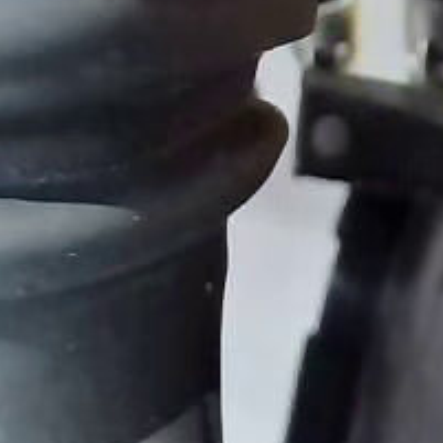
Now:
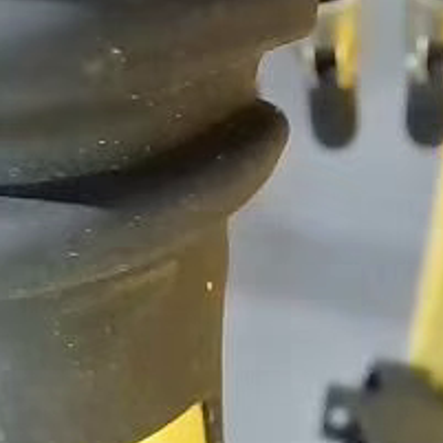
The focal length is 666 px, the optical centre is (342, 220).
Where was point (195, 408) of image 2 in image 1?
on the gripper
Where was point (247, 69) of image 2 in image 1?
on the gripper
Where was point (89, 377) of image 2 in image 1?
on the gripper
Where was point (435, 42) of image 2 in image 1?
on the gripper
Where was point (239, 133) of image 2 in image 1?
on the gripper
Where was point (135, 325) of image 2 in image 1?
on the gripper
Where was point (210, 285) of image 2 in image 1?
on the gripper
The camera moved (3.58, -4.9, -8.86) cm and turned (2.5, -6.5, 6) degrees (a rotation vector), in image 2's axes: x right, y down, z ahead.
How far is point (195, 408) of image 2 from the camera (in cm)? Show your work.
In image 1: it moves with the camera, so can't triangulate
Estimated depth ≈ 8.7 cm
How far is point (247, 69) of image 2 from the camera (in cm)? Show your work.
In image 1: it moves with the camera, so can't triangulate
Estimated depth ≈ 7.2 cm
